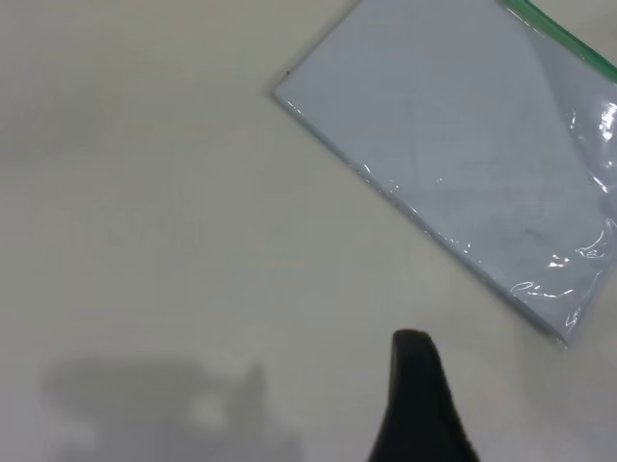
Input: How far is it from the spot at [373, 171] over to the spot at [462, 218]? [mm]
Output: 83
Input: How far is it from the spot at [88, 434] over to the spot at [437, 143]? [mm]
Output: 343
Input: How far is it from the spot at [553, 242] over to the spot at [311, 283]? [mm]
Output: 209
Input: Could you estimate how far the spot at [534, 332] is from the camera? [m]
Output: 0.478
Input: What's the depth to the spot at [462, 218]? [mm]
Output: 486
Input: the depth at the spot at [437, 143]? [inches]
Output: 19.6
